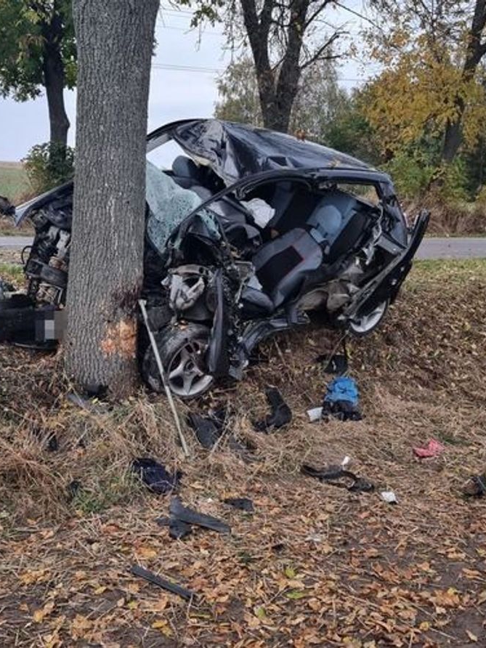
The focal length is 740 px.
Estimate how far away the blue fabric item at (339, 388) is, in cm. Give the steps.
Opposite edges: (325, 394), (359, 394)
Physical size ≈ 30.9 cm
Size in the image = 359 − 325 = 34 px
Distance = focal length × physical size / size in the image = 740 × 30.9 / 34 = 672.5 cm
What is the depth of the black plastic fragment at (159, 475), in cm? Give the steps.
Opposite edges: (131, 464), (178, 489)
Physical size ≈ 34.9 cm
Size in the image = √((178 − 131)² + (489 − 464)²) = 53 px
Distance = focal length × physical size / size in the image = 740 × 34.9 / 53 = 487.3 cm
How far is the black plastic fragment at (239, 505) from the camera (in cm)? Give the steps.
Opposite edges: (223, 499), (254, 510)
Physical size ≈ 20.8 cm
Size in the image = √((254 − 223)² + (510 − 499)²) = 33 px
Distance = focal length × physical size / size in the image = 740 × 20.8 / 33 = 466.4 cm
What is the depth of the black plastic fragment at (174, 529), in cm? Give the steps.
Opposite edges: (156, 520), (189, 534)
Physical size ≈ 21.2 cm
Size in the image = √((189 − 156)² + (534 − 520)²) = 36 px
Distance = focal length × physical size / size in the image = 740 × 21.2 / 36 = 435.8 cm
